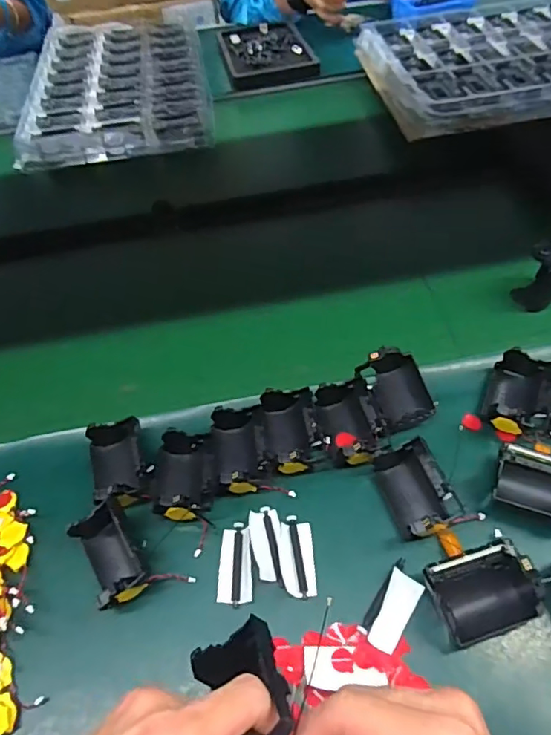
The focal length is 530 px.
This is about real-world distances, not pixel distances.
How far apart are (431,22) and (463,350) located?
626mm

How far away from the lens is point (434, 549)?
423mm

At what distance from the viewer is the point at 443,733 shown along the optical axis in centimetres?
20.2

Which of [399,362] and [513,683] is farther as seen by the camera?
[399,362]

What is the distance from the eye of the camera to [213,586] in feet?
1.368

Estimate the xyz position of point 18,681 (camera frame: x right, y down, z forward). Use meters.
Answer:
(-0.188, 0.229, 0.390)

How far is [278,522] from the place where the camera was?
1.451 ft

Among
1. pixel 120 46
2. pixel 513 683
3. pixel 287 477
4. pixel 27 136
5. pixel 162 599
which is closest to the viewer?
pixel 513 683

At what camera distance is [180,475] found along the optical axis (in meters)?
0.456

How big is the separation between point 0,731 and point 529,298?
602 mm

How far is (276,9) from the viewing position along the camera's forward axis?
1037mm

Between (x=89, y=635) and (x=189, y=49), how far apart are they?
973 mm

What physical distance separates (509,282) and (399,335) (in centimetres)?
14.7

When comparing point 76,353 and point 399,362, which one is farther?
point 76,353

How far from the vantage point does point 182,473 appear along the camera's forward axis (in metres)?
0.457

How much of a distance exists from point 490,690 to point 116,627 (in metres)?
0.273

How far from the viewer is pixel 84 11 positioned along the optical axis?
3.397 feet

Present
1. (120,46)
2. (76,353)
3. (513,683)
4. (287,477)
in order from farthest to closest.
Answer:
1. (120,46)
2. (76,353)
3. (287,477)
4. (513,683)

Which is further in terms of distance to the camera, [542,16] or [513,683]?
[542,16]

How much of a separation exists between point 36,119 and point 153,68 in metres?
0.239

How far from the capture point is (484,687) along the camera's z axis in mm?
370

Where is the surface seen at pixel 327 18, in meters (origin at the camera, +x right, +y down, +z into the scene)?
(0.097, -0.646, 0.971)

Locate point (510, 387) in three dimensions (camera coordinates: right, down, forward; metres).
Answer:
(0.216, 0.019, 0.489)
